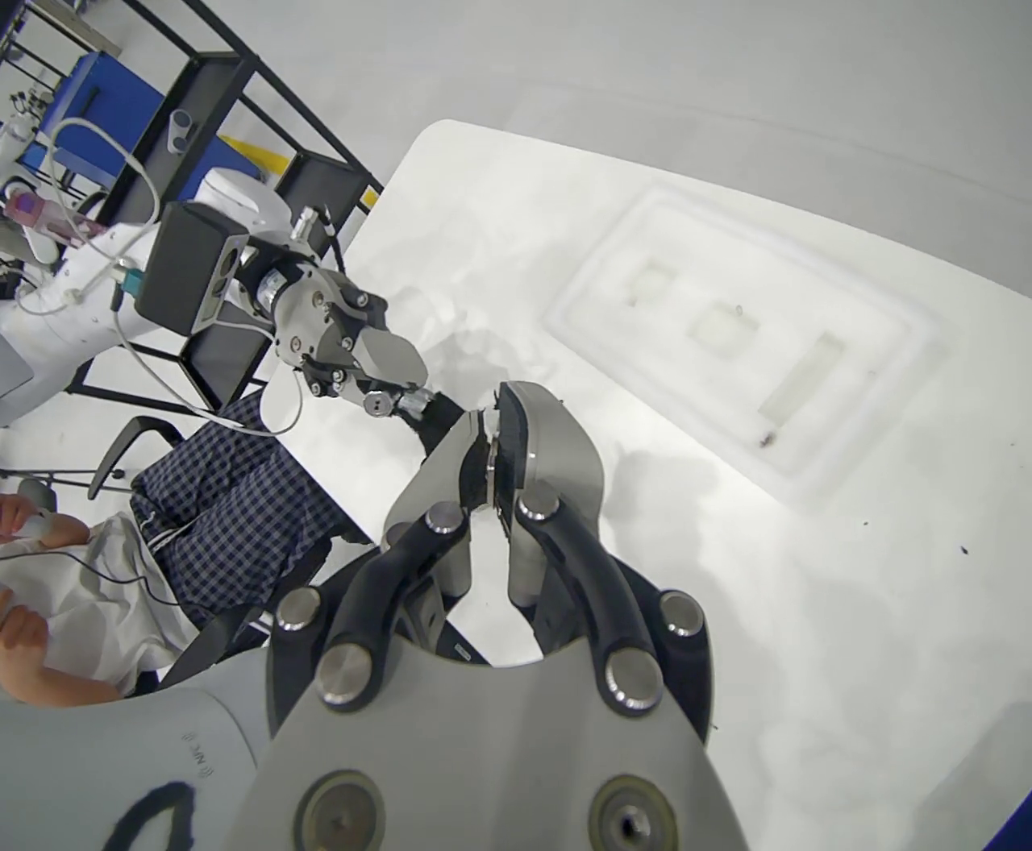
Edge to edge, the shallow foam tray spans 0.221 meters.
Measured along its longest side, the shallow foam tray is about 0.341 meters.
In camera coordinates, the key has a depth of 0.121 meters.
Between the keyhole and the shallow foam tray, the object deeper in the scene is the shallow foam tray.
